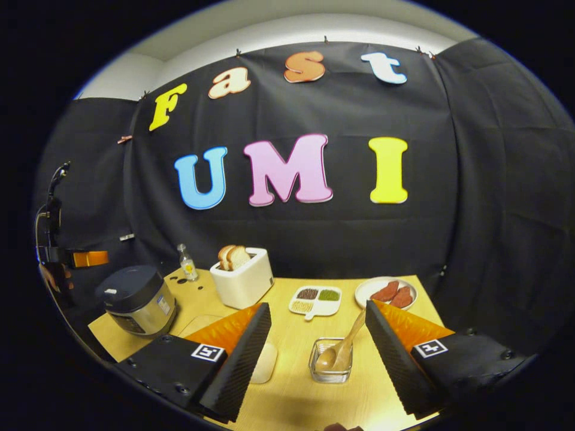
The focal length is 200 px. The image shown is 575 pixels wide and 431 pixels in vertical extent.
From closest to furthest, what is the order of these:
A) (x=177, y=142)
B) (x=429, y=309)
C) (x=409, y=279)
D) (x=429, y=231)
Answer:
(x=429, y=309), (x=409, y=279), (x=429, y=231), (x=177, y=142)

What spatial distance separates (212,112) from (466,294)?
60.53 inches

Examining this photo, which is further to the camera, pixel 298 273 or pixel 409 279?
pixel 298 273

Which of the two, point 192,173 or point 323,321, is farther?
point 192,173

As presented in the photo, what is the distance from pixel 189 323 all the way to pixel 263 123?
88.8 centimetres

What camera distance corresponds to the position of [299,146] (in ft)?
2.37

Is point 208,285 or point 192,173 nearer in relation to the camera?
point 208,285

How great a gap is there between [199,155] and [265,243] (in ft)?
1.86

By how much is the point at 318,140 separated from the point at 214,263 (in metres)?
0.81

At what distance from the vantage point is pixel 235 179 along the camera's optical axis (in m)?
0.80

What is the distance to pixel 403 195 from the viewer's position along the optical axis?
0.68 meters

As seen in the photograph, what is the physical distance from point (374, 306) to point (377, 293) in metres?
0.49

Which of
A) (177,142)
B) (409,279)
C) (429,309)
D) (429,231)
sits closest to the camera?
(429,309)

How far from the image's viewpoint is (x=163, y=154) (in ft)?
2.74

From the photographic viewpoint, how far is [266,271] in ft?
2.20

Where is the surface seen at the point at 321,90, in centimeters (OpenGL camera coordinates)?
(12.0, 61.7, -66.2)

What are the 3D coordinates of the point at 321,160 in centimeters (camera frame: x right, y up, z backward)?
(12.7, 24.6, -71.8)

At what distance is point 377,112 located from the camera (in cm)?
63.5

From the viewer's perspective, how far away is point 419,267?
71.2 centimetres

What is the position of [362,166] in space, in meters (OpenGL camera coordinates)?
(0.288, 0.222, -0.692)

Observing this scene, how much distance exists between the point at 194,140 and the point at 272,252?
2.363ft

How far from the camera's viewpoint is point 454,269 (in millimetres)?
614

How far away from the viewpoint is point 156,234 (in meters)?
0.93
